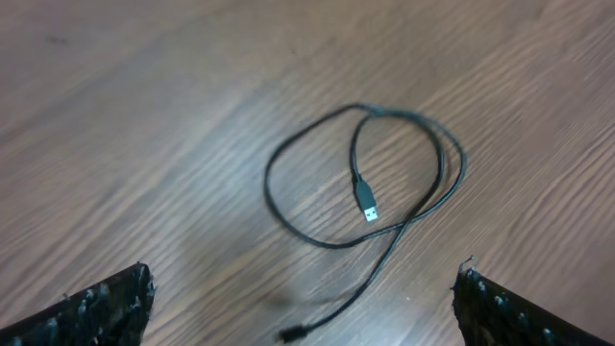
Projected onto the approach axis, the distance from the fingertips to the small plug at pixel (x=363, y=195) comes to twenty centimetres.
